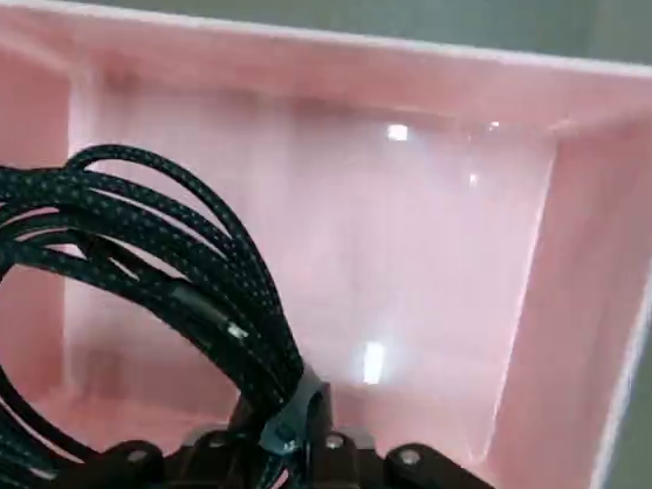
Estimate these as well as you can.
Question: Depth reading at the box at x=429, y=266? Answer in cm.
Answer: 28.1 centimetres

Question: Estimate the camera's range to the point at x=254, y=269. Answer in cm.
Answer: 15.1 centimetres

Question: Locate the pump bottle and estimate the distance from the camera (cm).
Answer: I can't tell, because I don't see any pump bottle.

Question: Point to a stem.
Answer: I can't see the stem here.

